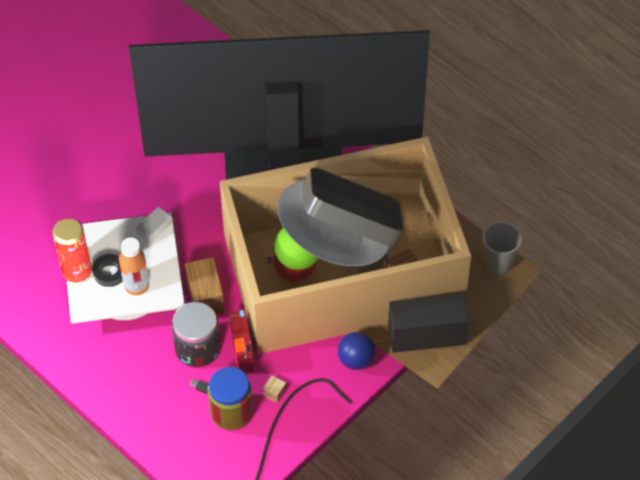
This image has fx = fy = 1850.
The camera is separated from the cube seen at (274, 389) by 3.17 meters.
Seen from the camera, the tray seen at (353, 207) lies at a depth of 3.22 meters.
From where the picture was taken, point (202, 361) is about 3.21 meters away.
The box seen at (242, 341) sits 3.18 meters from the camera.
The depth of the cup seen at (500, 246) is 3.34 meters.
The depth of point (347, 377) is 3.22 meters.
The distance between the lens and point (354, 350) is 3.18 meters.
